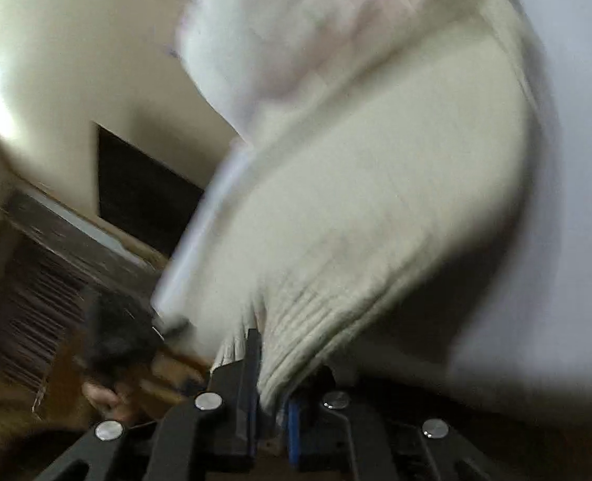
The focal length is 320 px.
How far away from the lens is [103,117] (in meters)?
1.04

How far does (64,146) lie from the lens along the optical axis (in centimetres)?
138.0

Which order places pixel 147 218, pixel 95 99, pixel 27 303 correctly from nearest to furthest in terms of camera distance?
pixel 95 99 → pixel 147 218 → pixel 27 303

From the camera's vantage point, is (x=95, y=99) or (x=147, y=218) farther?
(x=147, y=218)

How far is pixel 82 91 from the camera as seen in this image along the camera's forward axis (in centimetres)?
92.5

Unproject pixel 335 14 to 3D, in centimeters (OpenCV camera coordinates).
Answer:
(6.0, -30.9, 36.1)

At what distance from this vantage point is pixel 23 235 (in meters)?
2.92

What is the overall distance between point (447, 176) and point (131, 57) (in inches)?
37.74

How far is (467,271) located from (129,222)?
5.628 ft

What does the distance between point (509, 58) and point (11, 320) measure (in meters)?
4.90

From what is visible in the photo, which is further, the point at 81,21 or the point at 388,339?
the point at 81,21

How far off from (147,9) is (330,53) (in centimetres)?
52.3

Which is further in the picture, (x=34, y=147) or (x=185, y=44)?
(x=34, y=147)

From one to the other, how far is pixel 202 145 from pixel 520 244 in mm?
1085

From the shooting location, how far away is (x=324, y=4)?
35.4 cm

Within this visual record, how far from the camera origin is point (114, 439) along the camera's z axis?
0.06 m

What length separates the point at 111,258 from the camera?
3.04 metres

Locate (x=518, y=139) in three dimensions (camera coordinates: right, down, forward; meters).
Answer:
(0.091, -0.042, 0.105)

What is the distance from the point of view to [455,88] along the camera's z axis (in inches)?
5.50

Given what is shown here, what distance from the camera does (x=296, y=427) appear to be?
77 millimetres

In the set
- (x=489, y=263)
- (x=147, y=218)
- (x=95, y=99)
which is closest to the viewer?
(x=489, y=263)

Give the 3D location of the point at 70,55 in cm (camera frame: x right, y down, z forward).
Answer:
(-74.7, -65.5, 76.8)

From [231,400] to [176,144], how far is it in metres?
1.15
